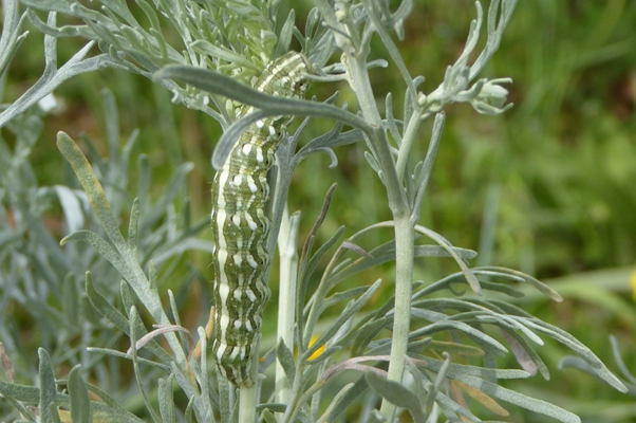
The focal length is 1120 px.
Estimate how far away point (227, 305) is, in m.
0.140
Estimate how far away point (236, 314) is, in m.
0.140
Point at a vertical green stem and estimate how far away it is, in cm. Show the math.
Location: (401, 305)
Opposite edges: (391, 421), (408, 216)
Apparent size = sqrt((408 - 391)**2 + (421 - 216)**2) = 206 px
Real size ~ 2.3 cm
Distance from the camera = focal length * real size / apparent size = 1120 * 2.3 / 206 = 12.5 cm
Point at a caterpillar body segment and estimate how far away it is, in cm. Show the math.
Location: (246, 226)
Opposite edges: (227, 379), (278, 58)
Apparent size = sqrt((278 - 227)**2 + (379 - 58)**2) = 325 px
Real size ~ 4.0 cm
Distance from the camera = focal length * real size / apparent size = 1120 * 4.0 / 325 = 13.8 cm
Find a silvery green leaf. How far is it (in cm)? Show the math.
Location: (92, 190)
Opposite edges: (62, 132), (126, 272)
Apparent size = sqrt((126 - 62)**2 + (272 - 132)**2) = 154 px
Real size ~ 1.9 cm
Distance from the camera = focal length * real size / apparent size = 1120 * 1.9 / 154 = 13.8 cm
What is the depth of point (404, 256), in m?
0.126
